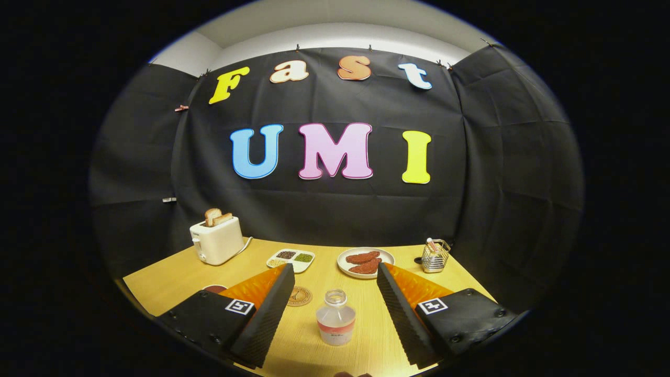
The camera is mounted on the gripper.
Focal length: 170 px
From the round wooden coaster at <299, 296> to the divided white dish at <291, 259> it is 22 cm.
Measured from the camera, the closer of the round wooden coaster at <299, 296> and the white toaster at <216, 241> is the round wooden coaster.
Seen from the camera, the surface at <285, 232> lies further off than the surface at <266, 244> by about 11 cm.
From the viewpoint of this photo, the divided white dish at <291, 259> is 55 cm away.
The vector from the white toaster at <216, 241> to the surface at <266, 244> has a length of 27 cm.
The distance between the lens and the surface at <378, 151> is 75 cm.
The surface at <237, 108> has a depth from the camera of 74 cm.
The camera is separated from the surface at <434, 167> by 75 cm.
